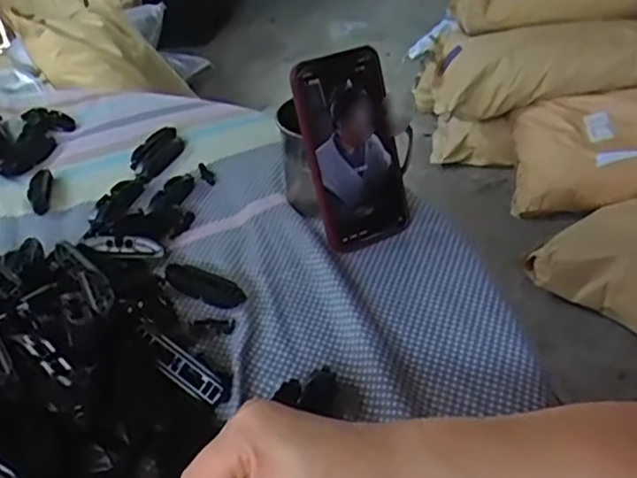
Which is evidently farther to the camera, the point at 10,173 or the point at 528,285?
the point at 528,285

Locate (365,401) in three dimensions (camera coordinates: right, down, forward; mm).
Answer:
(31, 107, 434)

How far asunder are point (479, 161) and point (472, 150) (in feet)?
0.17

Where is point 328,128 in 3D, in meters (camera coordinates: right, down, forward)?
(0.008, -0.090, 0.540)

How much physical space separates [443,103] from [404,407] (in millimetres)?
1784

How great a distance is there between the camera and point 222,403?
0.44 m

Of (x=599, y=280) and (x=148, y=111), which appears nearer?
(x=148, y=111)

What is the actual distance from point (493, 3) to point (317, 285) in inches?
77.37

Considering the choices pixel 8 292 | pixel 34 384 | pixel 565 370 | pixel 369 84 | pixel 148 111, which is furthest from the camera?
pixel 565 370

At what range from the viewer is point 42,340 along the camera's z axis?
15.74 inches

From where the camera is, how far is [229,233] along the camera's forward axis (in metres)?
0.60

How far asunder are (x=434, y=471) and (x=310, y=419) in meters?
0.06

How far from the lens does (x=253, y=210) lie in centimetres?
62.1

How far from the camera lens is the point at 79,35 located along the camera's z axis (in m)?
2.35

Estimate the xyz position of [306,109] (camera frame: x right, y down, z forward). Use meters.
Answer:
(-0.010, -0.105, 0.533)

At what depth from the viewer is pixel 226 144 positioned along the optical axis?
73.2 centimetres

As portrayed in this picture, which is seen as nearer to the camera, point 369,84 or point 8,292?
point 8,292

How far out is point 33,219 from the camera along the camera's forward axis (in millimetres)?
641

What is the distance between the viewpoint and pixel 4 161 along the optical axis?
739 millimetres

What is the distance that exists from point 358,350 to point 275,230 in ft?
0.55

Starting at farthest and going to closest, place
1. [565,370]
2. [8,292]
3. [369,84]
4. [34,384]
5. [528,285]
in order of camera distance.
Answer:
[528,285], [565,370], [369,84], [8,292], [34,384]

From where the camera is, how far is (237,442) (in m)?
0.30

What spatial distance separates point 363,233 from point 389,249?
0.088 ft
